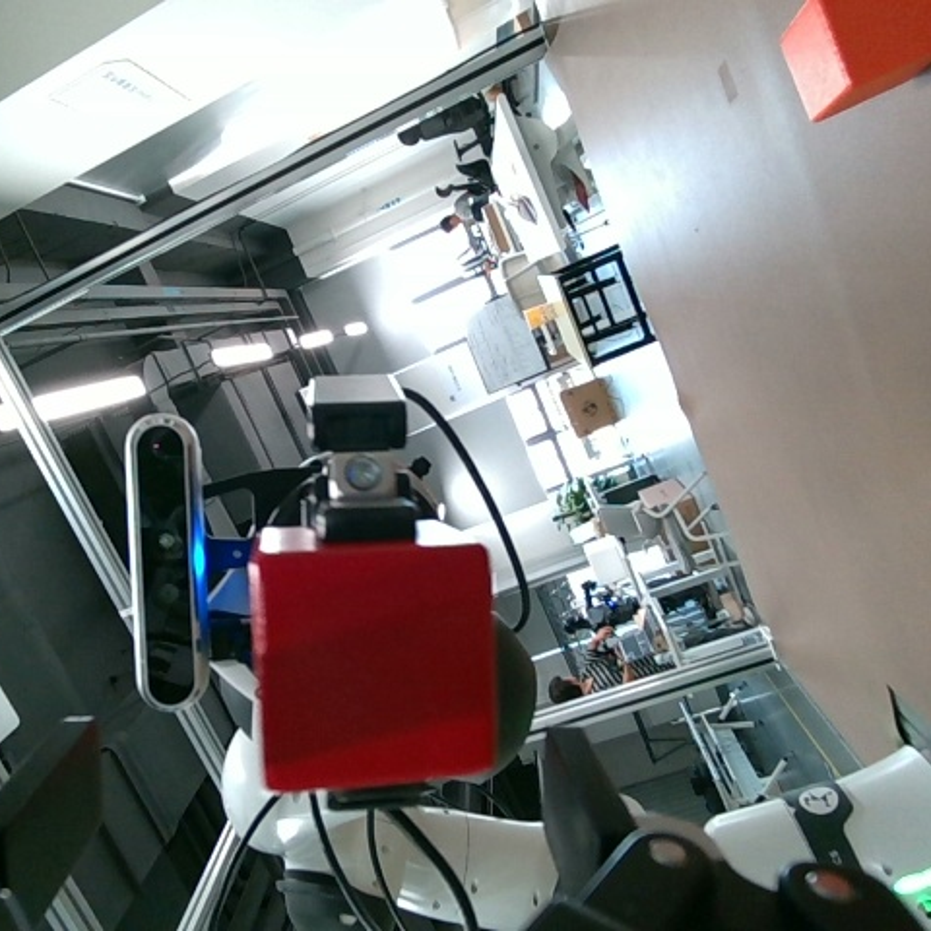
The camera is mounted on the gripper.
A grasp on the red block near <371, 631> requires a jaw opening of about 0.05 metres.
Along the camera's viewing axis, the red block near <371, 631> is 0.17 metres out.
